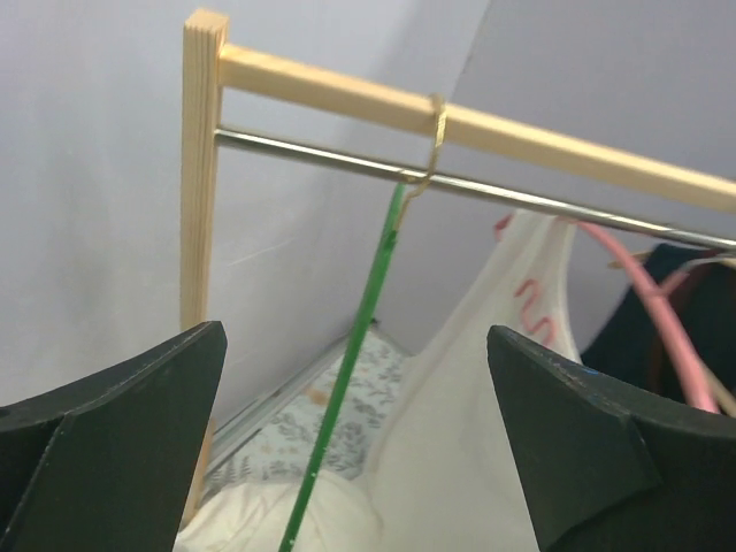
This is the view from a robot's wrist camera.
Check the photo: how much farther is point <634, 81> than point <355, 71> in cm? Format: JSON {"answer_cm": 6.5}
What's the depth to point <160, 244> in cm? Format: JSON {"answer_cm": 36.8}
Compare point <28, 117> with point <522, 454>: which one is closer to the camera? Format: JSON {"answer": "point <522, 454>"}
